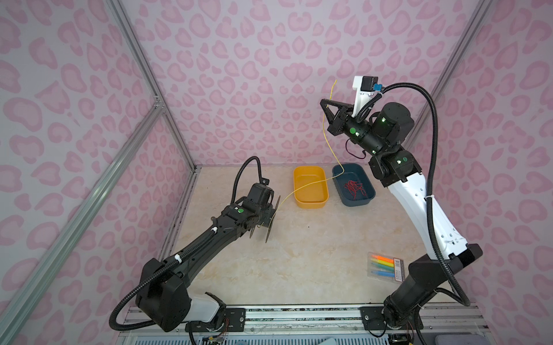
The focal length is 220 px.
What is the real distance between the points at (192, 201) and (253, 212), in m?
0.597
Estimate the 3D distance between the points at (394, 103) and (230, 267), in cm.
79.4
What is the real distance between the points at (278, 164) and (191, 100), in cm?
54.7
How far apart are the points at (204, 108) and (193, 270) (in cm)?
77.7
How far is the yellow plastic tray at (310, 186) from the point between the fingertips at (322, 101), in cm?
30.5
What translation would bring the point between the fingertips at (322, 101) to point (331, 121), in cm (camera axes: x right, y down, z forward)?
2.0, 6.1, -1.8
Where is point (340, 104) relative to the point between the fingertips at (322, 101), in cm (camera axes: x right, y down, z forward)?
3.7, 2.6, -4.9
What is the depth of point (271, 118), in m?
1.042
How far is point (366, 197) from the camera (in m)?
1.082
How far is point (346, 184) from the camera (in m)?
1.114
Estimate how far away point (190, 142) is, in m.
1.146
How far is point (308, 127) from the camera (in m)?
1.086
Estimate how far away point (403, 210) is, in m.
1.032
